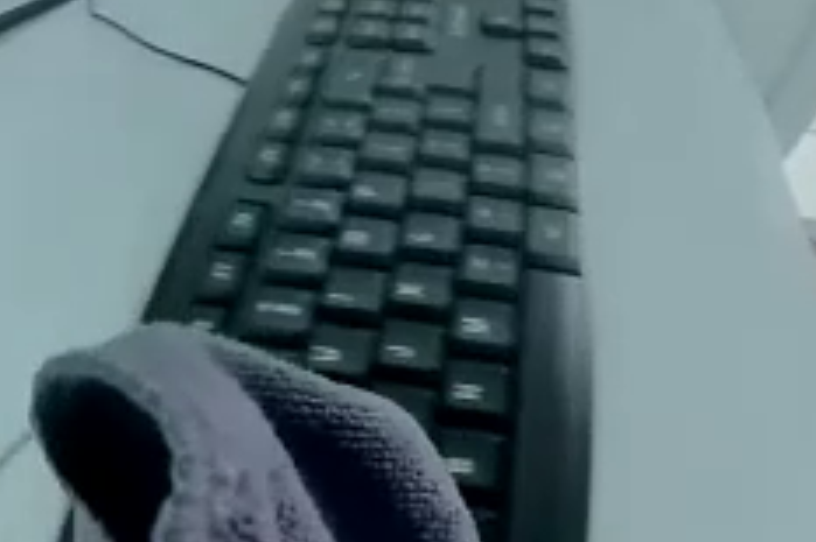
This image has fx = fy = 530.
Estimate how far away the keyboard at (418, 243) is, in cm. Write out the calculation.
Physical span ~ 12.4 cm
Edge pixels: (178, 238), (581, 248)
Apparent span = sqrt((581 - 178)**2 + (248 - 238)**2) = 403 px
Distance = focal length * physical span / apparent span = 530 * 12.4 / 403 = 16.3 cm
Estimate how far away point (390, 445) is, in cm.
8.0
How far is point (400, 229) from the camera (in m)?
0.16
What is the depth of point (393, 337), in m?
0.14
